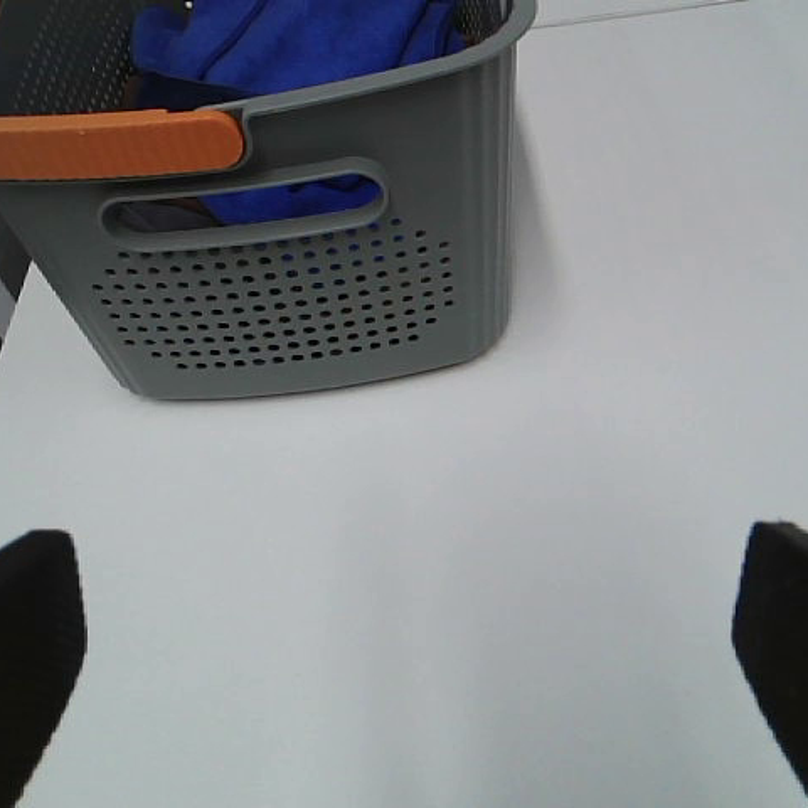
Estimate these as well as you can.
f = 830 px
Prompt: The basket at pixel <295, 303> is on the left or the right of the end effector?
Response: left

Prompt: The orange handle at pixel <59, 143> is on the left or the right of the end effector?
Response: left

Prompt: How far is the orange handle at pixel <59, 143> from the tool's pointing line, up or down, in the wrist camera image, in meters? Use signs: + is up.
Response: 0.039

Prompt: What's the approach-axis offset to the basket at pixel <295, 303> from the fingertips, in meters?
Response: 0.282

